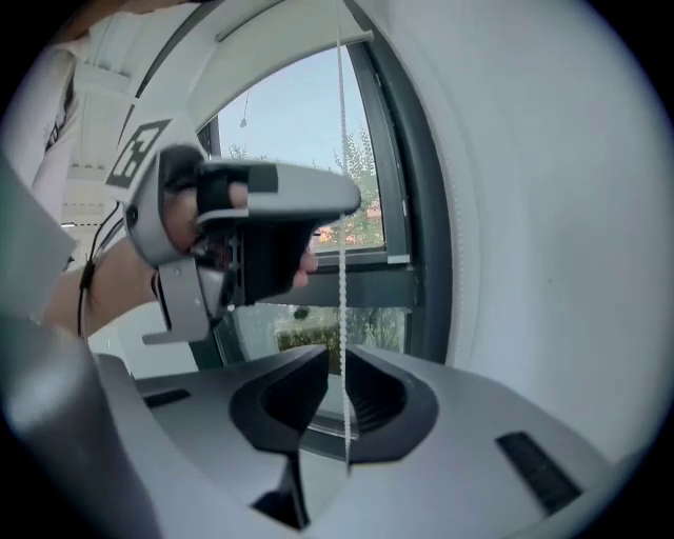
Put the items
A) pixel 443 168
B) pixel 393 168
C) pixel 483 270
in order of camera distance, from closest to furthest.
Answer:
pixel 483 270 < pixel 443 168 < pixel 393 168

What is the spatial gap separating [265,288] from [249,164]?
0.099 m

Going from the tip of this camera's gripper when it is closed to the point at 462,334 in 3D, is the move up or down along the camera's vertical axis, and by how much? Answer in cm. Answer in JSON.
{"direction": "down", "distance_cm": 2.4}

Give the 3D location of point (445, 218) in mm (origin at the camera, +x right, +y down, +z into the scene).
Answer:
(135, -59, 170)

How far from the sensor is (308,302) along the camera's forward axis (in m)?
0.300

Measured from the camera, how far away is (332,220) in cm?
10.8

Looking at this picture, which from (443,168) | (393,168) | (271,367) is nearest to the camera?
(271,367)

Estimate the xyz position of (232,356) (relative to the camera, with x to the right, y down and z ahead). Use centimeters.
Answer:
(-47.4, 41.1, 58.5)

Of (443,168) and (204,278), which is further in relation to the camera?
(443,168)

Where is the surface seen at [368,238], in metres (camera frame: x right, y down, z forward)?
(0.053, -0.047, 0.267)

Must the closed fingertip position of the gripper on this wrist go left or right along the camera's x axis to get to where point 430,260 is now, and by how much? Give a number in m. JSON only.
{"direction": "right", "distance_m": 0.123}

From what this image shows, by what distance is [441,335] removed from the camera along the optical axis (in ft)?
0.593

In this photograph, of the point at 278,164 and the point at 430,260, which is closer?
the point at 278,164

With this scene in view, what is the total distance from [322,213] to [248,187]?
0.046 m

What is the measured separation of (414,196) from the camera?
0.656ft

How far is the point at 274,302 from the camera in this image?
324 millimetres

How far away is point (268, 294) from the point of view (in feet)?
0.443

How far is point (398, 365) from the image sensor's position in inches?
2.67

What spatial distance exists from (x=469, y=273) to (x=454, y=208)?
0.245 feet

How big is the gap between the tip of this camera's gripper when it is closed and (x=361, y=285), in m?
0.167

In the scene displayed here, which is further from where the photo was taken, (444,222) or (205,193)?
(444,222)

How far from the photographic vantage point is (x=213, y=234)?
0.088 metres

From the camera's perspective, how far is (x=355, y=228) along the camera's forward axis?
274 mm

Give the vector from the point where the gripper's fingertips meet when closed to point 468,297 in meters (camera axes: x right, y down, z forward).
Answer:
(0.144, -0.020, 0.030)

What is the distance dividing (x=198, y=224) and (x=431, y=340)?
26.9 centimetres

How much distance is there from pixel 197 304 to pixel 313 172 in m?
0.108

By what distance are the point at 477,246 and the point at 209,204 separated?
207 millimetres
